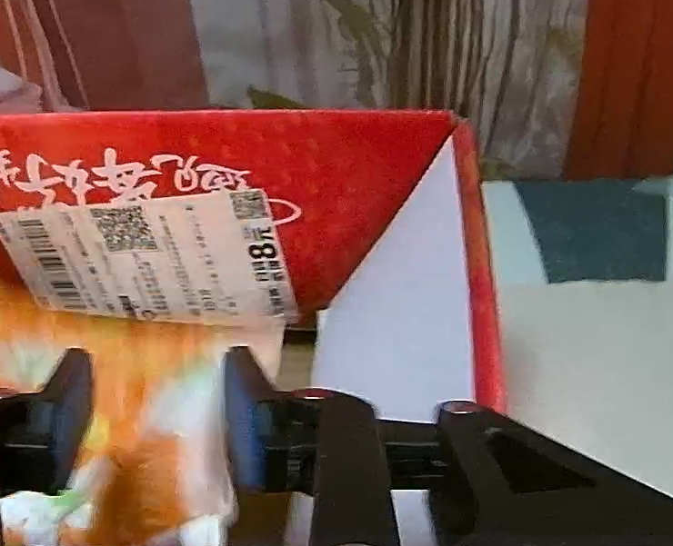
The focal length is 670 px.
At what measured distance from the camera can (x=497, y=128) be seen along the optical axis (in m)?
0.512

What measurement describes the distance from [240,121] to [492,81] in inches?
11.85

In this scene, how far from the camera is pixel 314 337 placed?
1.068 feet

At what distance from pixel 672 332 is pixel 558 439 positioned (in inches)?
3.71

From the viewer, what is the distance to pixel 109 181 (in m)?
0.262

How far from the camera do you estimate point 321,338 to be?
29.9 centimetres

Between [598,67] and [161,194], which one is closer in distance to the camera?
[161,194]

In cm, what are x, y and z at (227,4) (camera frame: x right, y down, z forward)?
(-7.2, -19.2, 45.7)

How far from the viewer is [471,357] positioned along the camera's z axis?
0.175 metres

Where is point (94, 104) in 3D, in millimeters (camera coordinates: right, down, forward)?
(-196, -139, 521)

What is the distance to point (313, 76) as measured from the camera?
49.8 cm

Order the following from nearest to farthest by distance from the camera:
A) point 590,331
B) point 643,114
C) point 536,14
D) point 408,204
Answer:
point 408,204
point 590,331
point 536,14
point 643,114

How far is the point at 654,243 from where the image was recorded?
376 millimetres

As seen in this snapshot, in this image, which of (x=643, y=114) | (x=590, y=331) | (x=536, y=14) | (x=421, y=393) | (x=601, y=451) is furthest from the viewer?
(x=643, y=114)

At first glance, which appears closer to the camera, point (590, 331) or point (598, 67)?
point (590, 331)

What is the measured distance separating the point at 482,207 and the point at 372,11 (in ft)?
0.966

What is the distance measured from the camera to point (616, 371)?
0.317 metres

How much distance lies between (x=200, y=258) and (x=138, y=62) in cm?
27.3

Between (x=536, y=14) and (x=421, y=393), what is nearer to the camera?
(x=421, y=393)

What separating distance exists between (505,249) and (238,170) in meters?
0.185

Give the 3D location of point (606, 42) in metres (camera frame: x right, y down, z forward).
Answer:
(0.206, -0.158, 0.453)

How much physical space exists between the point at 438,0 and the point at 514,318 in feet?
0.763

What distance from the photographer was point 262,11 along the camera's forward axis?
460mm
